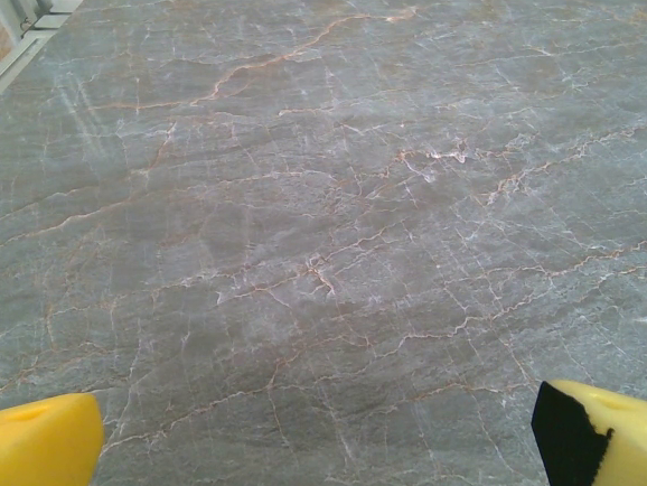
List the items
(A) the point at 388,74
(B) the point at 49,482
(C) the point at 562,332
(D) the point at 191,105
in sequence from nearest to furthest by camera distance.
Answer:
(B) the point at 49,482, (C) the point at 562,332, (D) the point at 191,105, (A) the point at 388,74

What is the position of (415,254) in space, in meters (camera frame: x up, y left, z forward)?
(-0.005, -0.043, 0.205)

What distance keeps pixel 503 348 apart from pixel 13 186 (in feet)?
0.846

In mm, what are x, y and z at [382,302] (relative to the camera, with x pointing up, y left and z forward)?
(-26, -25, 189)

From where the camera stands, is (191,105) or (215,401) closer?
(215,401)

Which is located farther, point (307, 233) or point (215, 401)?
point (307, 233)

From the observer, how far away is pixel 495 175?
23.7 cm

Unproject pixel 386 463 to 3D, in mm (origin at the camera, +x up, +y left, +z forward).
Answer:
(-75, -22, 150)

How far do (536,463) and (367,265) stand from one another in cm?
9.7

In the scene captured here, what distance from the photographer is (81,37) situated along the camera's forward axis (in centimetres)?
33.6

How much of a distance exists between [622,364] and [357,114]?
0.186m

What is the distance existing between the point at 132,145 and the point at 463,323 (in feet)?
0.675

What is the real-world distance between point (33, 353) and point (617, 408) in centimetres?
19.6

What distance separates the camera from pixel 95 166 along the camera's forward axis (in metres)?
0.243

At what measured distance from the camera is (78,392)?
16.5 centimetres

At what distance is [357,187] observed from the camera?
0.760ft

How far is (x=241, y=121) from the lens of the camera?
0.267m

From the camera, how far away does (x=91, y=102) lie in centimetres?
28.2

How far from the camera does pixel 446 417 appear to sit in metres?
0.160

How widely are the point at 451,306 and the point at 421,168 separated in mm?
85

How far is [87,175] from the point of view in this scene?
0.239 meters

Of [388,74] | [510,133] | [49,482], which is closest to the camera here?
[49,482]

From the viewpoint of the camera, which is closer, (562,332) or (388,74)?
(562,332)
